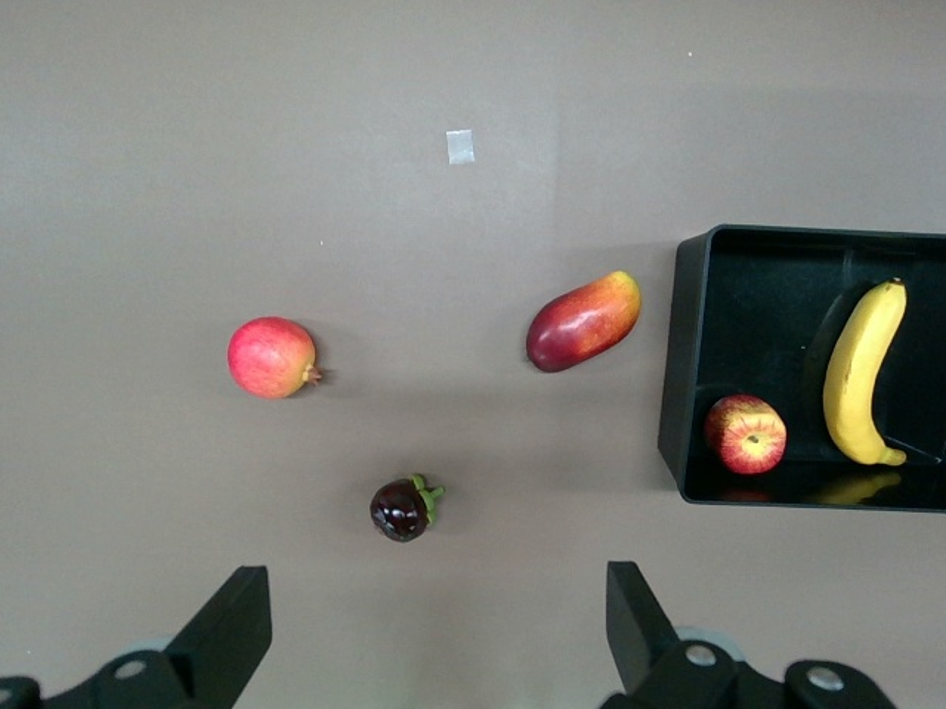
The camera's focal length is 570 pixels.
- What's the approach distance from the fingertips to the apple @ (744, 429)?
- 36.1cm
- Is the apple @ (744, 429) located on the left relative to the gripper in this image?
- no
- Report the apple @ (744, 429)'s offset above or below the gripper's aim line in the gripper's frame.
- down: 3.2cm
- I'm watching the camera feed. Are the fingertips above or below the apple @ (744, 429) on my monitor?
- below
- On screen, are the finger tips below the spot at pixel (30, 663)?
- no
